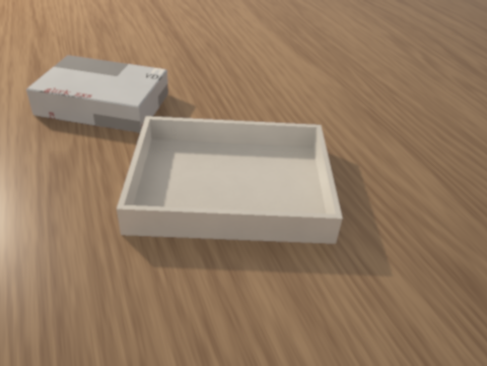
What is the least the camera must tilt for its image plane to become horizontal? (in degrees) Roughly 50°.
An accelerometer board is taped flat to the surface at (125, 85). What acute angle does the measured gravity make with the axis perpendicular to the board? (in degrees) Roughly 0°.
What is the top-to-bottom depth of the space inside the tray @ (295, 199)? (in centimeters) Roughly 1.6 centimeters.
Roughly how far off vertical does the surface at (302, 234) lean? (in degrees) Roughly 0°.
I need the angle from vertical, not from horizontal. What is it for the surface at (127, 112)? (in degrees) Roughly 0°.
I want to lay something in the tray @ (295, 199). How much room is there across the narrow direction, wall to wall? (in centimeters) Roughly 8.4 centimeters.
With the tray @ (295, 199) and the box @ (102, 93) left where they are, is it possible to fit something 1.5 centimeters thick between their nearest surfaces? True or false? False.
